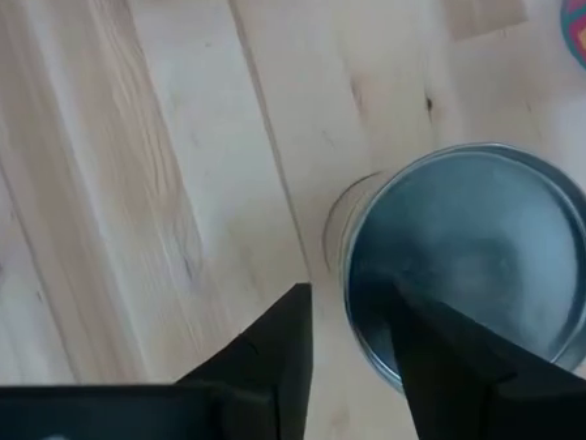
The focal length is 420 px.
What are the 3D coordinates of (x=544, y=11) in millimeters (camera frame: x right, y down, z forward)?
(122, -101, 199)

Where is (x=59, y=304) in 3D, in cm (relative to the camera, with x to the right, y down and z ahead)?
(-11.1, 4.1, 20.4)

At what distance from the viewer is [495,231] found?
0.341ft

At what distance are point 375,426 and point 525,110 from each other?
17.4 cm

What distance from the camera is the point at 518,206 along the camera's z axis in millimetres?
104

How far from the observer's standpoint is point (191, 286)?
20.5cm

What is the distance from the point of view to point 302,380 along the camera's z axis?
0.258 ft

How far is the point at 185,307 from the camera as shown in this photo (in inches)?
8.07

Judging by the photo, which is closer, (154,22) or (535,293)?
(535,293)

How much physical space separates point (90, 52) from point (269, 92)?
3.30 inches

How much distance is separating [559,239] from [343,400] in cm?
14.1

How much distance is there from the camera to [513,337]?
104 millimetres

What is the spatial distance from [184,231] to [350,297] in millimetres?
119

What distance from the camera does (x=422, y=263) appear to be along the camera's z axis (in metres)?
0.10

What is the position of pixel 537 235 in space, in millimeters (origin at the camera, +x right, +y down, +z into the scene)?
(62, 4, 104)

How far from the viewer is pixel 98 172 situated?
0.20 meters

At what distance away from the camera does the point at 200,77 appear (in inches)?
7.86

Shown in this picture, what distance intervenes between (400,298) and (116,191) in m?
0.15

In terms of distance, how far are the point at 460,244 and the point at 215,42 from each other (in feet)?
0.50

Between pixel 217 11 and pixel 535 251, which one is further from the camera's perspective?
pixel 217 11

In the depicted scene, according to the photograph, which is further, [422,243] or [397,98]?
[397,98]
